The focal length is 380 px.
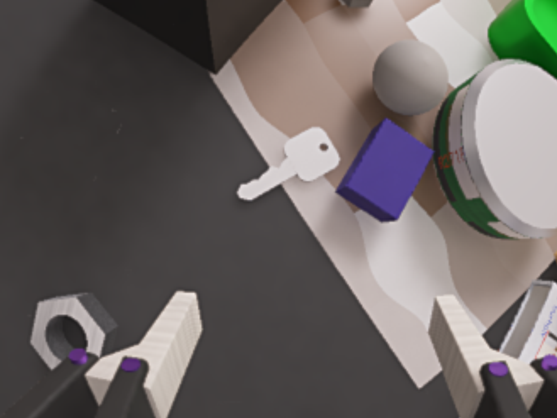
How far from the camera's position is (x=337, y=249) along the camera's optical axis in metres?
0.16

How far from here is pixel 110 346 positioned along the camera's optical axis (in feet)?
0.47

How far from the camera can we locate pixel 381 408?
156 mm

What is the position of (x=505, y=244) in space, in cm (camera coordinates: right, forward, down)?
(11.5, 16.8, 1.9)

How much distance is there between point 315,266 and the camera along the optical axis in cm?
15.9

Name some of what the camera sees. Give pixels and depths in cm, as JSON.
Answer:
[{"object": "ball", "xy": [410, 77], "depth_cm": 13.6}, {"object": "nut", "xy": [53, 329], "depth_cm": 13.7}, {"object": "key", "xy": [297, 163], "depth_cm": 15.8}, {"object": "block", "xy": [385, 171], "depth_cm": 14.5}, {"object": "can", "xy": [513, 153], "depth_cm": 13.4}]

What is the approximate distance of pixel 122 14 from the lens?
15.4 cm

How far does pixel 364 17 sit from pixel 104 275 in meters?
0.17

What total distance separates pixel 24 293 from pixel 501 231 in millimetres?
217

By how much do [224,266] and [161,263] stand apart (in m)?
0.03

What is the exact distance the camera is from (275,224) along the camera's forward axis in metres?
0.16

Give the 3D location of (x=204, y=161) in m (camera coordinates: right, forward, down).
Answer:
(-0.032, 0.158, -0.020)

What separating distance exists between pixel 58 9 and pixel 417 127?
19.5 cm

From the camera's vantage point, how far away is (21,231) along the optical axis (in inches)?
5.83

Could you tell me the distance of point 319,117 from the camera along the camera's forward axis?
0.16m
